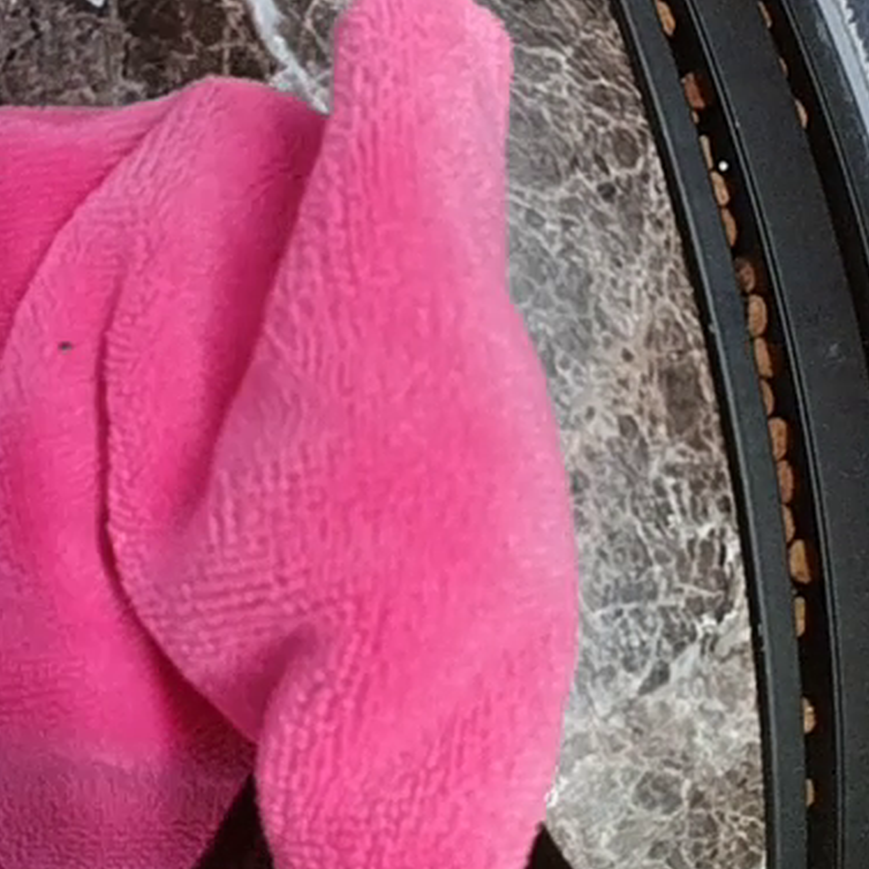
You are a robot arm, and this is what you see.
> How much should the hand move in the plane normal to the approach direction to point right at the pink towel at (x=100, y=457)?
It's 1.3 in left and 1.6 in up.
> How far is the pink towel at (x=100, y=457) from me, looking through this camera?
About 3.5 in from the camera.
